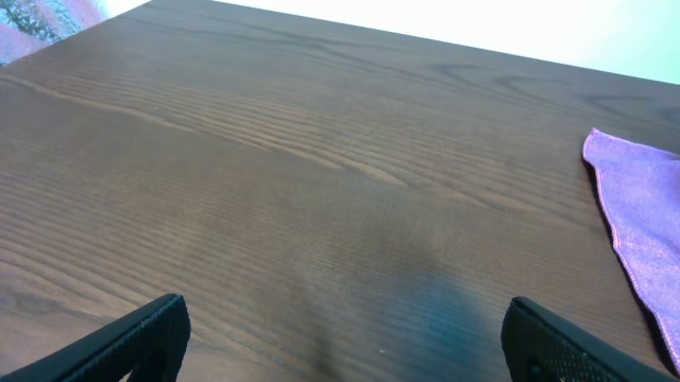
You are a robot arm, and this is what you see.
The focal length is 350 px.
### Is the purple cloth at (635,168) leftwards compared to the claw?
No.

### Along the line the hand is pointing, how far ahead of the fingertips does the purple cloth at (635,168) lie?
26.1 cm.

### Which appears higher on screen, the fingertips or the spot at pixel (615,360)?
The fingertips.

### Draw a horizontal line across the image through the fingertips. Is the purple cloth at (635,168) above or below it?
Above.

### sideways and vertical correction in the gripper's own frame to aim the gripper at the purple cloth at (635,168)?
30.6 cm right and 6.3 cm down.

